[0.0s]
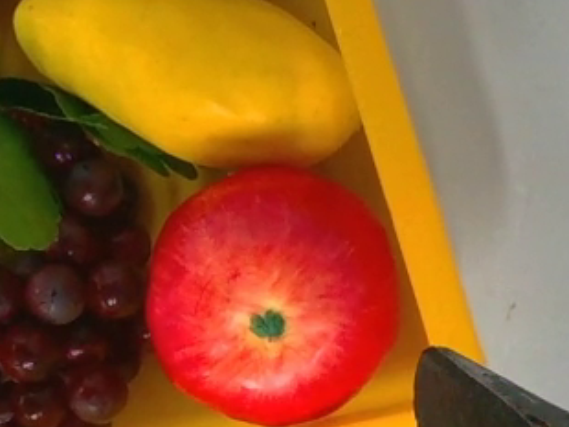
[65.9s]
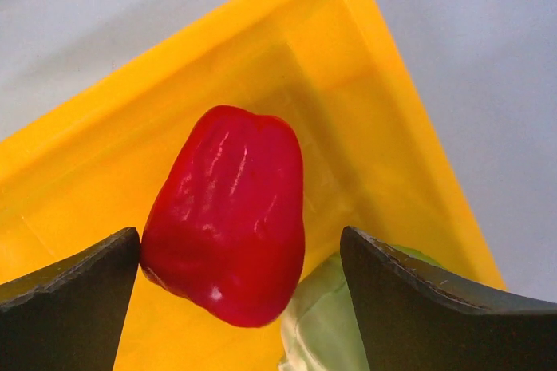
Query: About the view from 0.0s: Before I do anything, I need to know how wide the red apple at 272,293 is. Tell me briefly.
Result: The real width of the red apple at 272,293 is roughly 6.9 cm.
